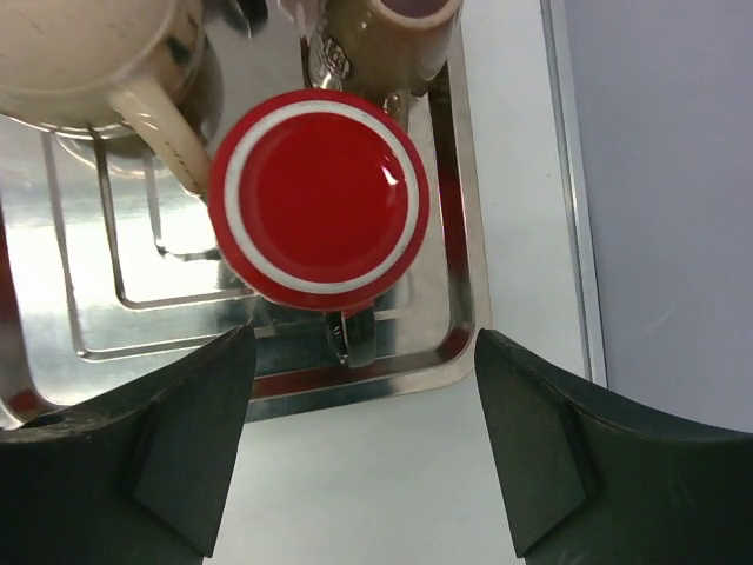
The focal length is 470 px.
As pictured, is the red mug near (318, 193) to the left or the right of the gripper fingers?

left

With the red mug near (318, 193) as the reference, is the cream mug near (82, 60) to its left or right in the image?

left

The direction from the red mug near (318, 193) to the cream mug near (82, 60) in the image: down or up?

up

